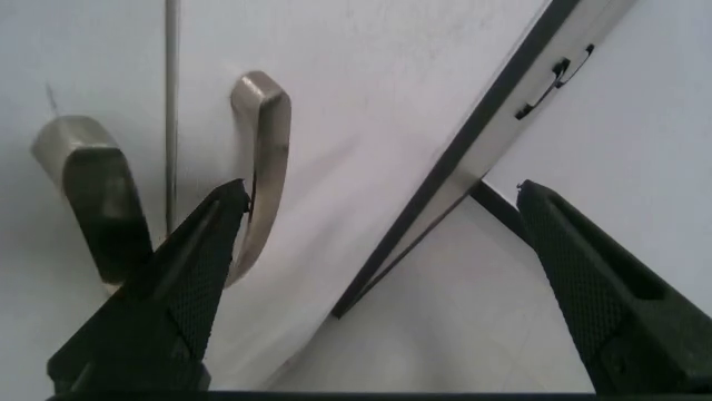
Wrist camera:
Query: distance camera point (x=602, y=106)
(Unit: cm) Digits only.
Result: 94
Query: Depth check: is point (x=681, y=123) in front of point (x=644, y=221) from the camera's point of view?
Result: Yep.
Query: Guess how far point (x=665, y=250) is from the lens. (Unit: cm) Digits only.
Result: 100
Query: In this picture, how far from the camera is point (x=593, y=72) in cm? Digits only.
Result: 92
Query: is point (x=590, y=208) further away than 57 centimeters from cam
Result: Yep.
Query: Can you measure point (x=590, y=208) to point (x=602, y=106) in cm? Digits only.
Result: 30
